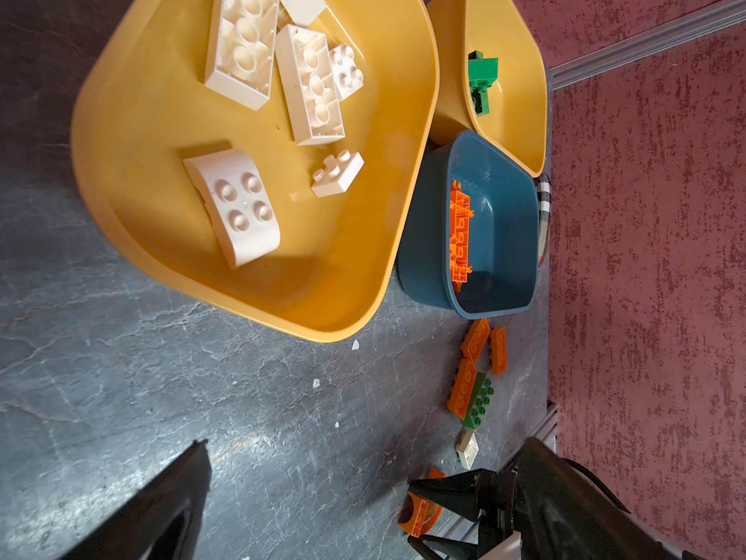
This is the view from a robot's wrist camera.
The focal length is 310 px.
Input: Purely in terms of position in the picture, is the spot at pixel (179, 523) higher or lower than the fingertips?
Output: Lower.
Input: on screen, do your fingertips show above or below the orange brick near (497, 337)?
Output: Below.
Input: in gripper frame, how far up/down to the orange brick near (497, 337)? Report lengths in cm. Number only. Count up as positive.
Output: -20.0
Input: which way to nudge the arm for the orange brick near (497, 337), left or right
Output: right
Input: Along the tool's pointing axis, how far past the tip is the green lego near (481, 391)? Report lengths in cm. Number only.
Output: 24.8
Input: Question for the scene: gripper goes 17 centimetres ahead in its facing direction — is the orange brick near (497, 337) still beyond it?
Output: Yes.
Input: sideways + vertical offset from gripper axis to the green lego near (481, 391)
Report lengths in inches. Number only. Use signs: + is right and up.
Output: +6.2, -9.0
